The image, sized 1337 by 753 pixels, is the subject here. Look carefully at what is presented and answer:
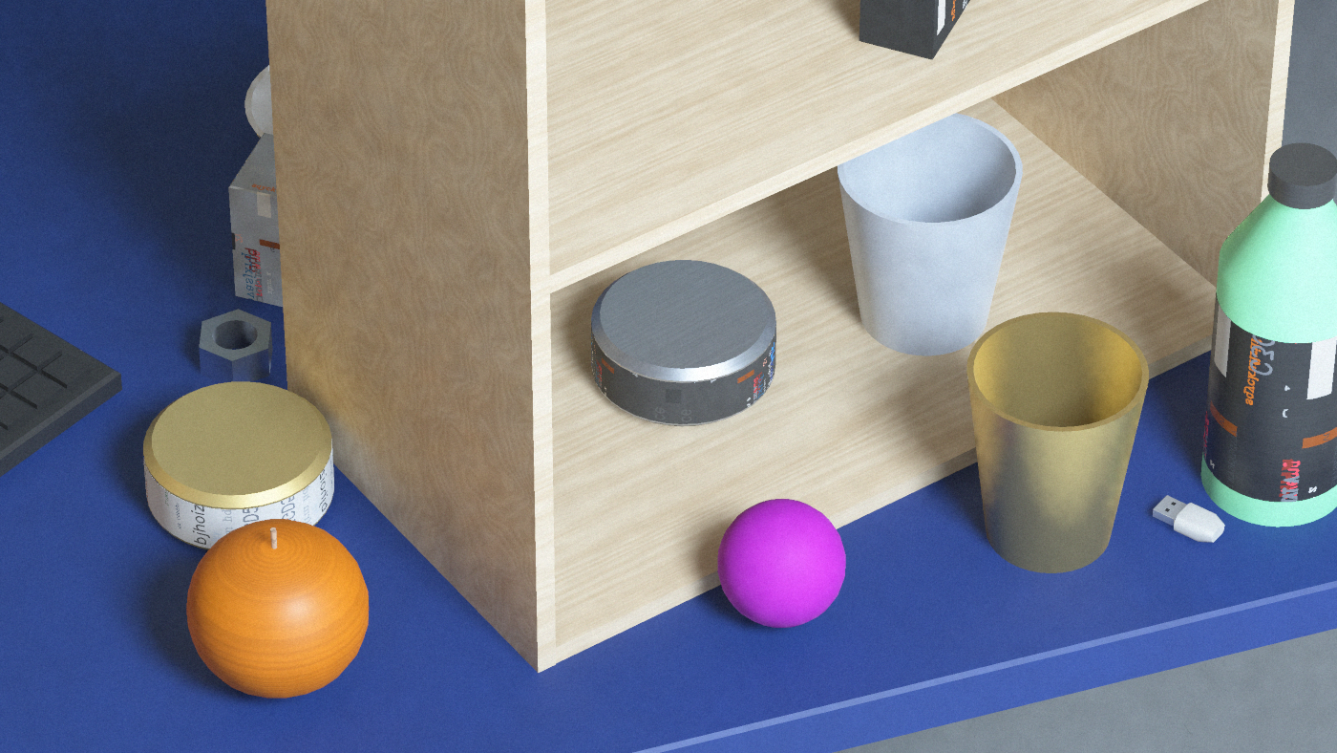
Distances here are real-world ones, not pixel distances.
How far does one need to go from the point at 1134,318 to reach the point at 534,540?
1.194ft

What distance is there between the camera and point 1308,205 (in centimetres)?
250.1

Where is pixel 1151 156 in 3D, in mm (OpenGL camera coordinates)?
(227, 104, -2715)

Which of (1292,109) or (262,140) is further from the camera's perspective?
(1292,109)

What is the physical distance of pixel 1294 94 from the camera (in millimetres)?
4011

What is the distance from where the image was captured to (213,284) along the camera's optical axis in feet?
8.947

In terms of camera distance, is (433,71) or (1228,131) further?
(1228,131)

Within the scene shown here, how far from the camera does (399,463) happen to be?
256.8cm

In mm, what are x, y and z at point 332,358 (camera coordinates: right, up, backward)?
(-151, 8, -2586)

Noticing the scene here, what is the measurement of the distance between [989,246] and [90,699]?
0.462 m

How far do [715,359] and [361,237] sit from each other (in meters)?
0.198

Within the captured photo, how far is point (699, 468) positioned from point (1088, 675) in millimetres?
203

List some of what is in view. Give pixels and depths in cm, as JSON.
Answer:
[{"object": "cup", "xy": [1053, 435], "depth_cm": 250.7}, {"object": "can", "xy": [237, 461], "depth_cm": 258.0}]

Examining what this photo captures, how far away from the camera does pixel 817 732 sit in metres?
2.520

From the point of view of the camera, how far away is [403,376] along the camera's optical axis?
2.528m

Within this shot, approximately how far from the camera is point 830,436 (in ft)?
8.635

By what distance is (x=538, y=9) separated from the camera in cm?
229.2

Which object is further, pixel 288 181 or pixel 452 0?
pixel 288 181
